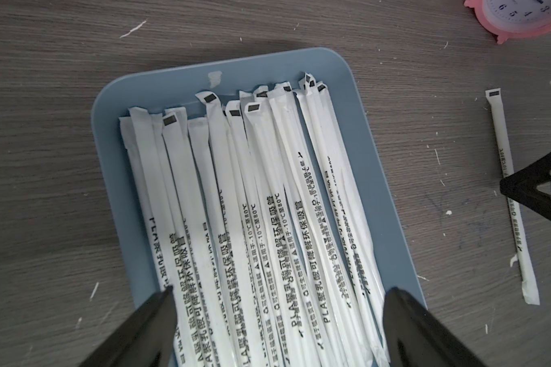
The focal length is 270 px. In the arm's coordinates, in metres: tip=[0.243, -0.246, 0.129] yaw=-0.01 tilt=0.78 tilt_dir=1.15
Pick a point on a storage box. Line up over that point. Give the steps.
Storage box: at (358, 139)
Going straight down, the gripper lands at: (217, 266)
Gap right in the picture: about 0.112 m
Gap up in the picture: about 0.092 m
Picture right, in the arm's axes = (cos(yaw), sin(yaw)) = (cos(-0.01), sin(-0.01)) = (1.000, -0.010)
Picture up, in the arm's axes = (-sin(yaw), cos(yaw)) = (0.010, 1.000)
Move = gap right * picture right + gap up * picture up = 0.112 * (1.000, -0.010) + 0.092 * (0.010, 1.000) = (0.113, 0.091) m
New position = tip + move = (0.243, -0.246) + (0.113, 0.091) = (0.356, -0.155) m
Distance to move = sqrt(0.113^2 + 0.091^2) = 0.145 m
Lined up before the move (within 0.02 m)? 0.145 >= 0.02, so no
